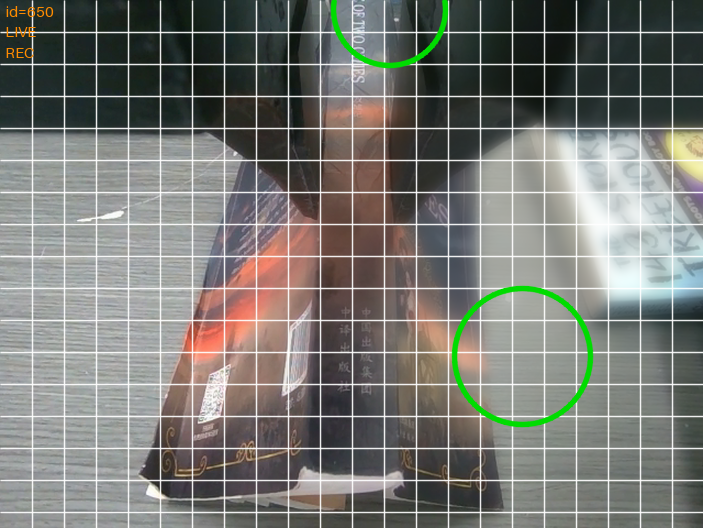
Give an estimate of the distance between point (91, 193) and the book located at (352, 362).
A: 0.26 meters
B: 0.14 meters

A

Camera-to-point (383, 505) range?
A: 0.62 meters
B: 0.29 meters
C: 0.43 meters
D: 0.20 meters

D

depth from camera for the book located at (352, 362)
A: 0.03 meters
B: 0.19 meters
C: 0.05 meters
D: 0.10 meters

D

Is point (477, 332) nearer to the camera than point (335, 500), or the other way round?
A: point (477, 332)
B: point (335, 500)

B

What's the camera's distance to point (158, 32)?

0.03 meters.

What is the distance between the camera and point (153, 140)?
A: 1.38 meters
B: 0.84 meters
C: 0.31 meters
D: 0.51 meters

C

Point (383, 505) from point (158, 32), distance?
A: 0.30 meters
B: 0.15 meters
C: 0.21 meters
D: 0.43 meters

C

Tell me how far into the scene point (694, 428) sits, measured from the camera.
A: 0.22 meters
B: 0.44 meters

A

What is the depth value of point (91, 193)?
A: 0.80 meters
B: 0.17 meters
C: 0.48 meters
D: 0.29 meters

D

